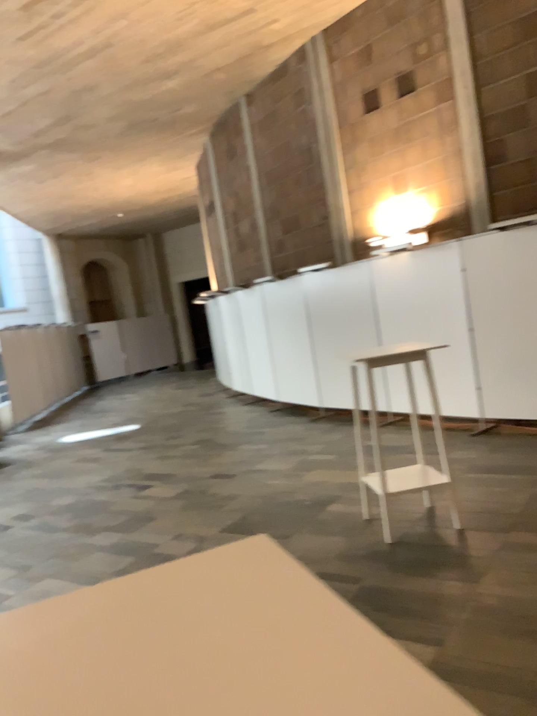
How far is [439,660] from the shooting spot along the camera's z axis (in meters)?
2.50

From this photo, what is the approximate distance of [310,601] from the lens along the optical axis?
31.3 inches

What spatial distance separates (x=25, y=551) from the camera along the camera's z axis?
457 centimetres

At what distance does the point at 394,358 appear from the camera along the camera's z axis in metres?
3.85

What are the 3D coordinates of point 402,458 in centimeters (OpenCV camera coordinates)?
(111, 89, 491)

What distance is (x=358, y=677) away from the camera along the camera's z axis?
24.8 inches

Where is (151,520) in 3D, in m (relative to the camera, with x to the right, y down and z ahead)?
(-0.92, 1.35, 4.78)

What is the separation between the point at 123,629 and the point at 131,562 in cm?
352

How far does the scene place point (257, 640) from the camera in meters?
0.73

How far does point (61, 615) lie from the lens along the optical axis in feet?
2.87

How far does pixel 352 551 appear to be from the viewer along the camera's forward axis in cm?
367

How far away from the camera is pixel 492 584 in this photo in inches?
121

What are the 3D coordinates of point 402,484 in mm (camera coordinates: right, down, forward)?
(995, 981, 4414)

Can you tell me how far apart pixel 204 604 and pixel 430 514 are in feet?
11.6
